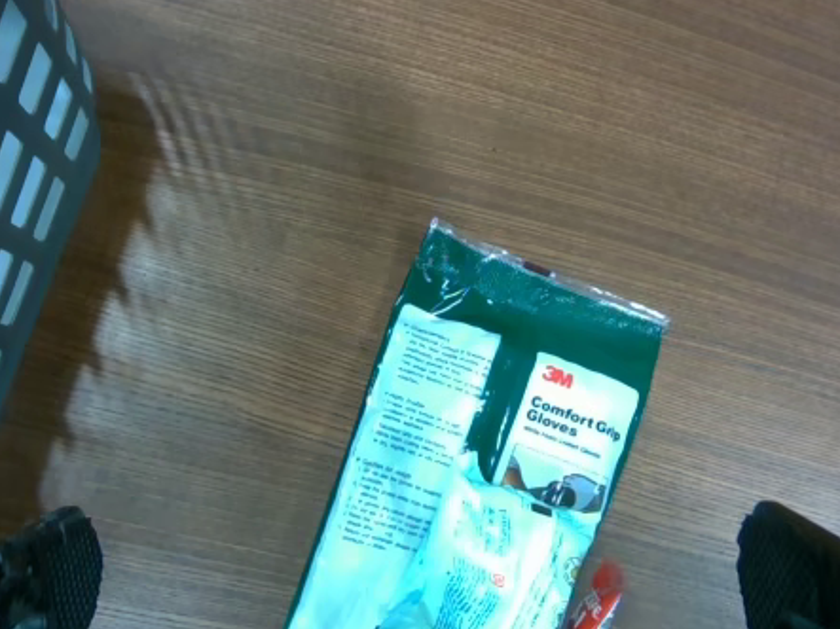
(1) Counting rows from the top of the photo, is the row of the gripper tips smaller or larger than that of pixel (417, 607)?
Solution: smaller
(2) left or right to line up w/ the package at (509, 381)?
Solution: right
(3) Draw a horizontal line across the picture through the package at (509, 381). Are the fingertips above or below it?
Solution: below
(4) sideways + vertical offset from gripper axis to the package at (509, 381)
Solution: 4.3 centimeters right; 8.5 centimeters down
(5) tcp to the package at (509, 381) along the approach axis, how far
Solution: 18.6 centimeters
